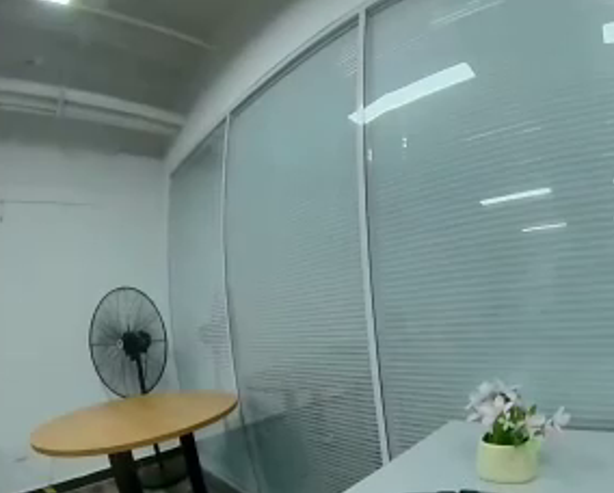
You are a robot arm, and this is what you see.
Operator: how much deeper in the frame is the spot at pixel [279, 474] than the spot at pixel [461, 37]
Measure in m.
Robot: Subtracting the depth of the spot at pixel [461, 37] from that of the spot at pixel [279, 474] gives 0.60 m.
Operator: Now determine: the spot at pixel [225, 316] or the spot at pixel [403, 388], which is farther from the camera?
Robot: Between the spot at pixel [225, 316] and the spot at pixel [403, 388], the more distant from the lens is the spot at pixel [225, 316].
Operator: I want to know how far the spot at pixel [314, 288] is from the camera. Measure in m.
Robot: The range from the camera to the spot at pixel [314, 288] is 1.33 m.
